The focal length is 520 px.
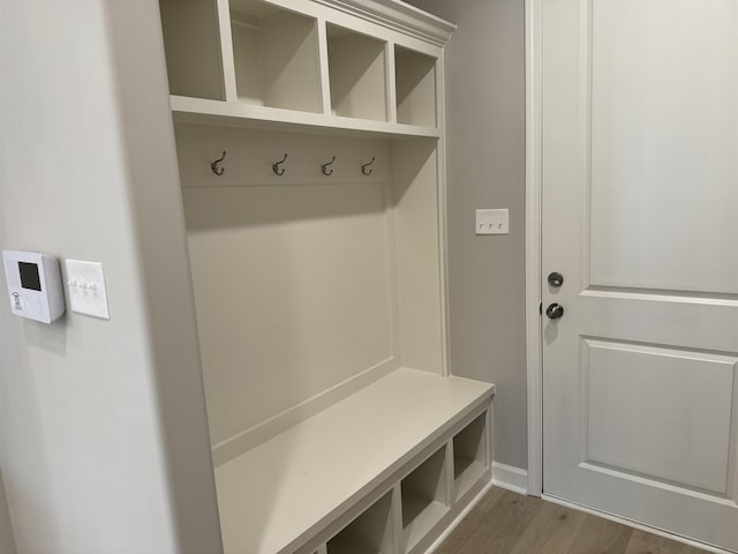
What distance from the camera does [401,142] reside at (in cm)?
244

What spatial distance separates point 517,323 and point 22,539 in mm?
1937

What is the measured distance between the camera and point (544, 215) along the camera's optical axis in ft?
6.95

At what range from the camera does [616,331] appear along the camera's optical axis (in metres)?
2.03

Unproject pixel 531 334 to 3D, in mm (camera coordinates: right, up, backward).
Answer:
(700, -247, -2236)

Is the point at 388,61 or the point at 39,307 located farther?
the point at 388,61

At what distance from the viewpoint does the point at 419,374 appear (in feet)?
8.43

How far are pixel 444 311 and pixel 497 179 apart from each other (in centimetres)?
66

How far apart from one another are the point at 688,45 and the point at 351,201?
1351 millimetres

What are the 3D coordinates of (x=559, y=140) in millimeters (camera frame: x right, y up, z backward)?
(751, 538, -2037)

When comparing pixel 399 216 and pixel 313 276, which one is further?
pixel 399 216

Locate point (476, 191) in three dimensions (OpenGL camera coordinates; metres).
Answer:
(0.48, 0.38, -2.30)

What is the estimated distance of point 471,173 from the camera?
2.31 m

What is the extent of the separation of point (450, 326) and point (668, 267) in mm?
971

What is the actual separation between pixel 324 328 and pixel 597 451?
1252mm

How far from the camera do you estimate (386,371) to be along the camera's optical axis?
256 centimetres

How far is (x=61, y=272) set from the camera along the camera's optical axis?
3.80ft

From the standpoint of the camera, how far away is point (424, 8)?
92.2 inches

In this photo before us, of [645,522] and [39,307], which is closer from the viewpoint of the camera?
[39,307]

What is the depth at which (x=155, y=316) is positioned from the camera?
0.99 meters

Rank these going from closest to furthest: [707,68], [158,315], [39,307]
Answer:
[158,315]
[39,307]
[707,68]

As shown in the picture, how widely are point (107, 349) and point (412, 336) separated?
5.58ft

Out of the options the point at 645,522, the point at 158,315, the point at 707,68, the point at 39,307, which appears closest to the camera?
the point at 158,315
